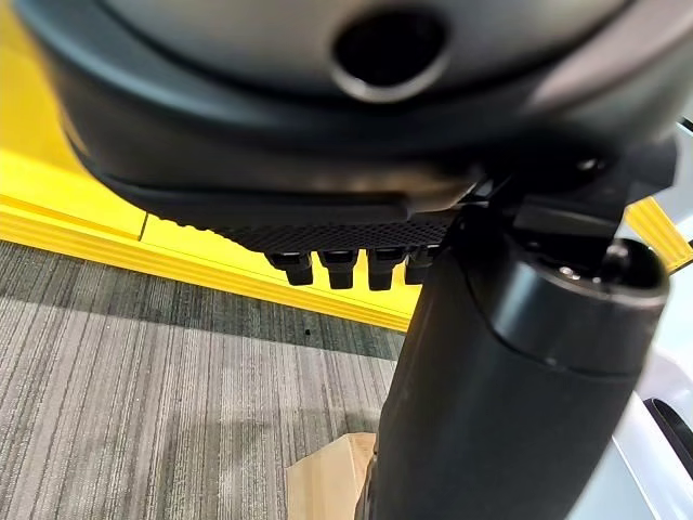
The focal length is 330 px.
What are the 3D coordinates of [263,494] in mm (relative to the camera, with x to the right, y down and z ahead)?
(-144, 327, 483)

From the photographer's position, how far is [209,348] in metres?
0.56

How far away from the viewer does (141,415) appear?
18.01 inches

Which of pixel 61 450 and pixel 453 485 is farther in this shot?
pixel 61 450

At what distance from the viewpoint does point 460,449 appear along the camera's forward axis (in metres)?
0.08

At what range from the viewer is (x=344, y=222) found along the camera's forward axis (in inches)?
2.79

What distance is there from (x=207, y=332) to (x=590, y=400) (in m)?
0.60

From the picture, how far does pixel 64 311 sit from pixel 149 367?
145 mm

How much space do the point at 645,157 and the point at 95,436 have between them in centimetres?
58.0

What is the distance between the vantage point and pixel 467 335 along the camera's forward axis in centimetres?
7.7

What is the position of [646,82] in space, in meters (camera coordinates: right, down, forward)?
(0.041, -0.028, 0.047)

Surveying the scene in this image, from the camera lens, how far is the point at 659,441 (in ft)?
0.73

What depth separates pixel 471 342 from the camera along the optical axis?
0.249ft

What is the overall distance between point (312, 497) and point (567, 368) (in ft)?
1.68

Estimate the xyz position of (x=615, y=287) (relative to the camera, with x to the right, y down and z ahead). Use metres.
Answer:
(0.052, 0.003, 0.067)

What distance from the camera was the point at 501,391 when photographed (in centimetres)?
7.5

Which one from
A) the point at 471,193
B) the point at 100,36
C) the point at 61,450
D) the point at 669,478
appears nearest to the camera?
the point at 100,36

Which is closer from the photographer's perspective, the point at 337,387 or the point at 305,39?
the point at 305,39

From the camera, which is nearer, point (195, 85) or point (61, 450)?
point (195, 85)

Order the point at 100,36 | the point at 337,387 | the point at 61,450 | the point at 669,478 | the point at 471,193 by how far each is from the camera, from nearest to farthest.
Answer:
the point at 100,36 < the point at 471,193 < the point at 669,478 < the point at 61,450 < the point at 337,387

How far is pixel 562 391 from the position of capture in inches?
2.83

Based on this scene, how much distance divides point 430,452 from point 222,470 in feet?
1.65

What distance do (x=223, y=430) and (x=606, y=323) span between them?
1.830 feet
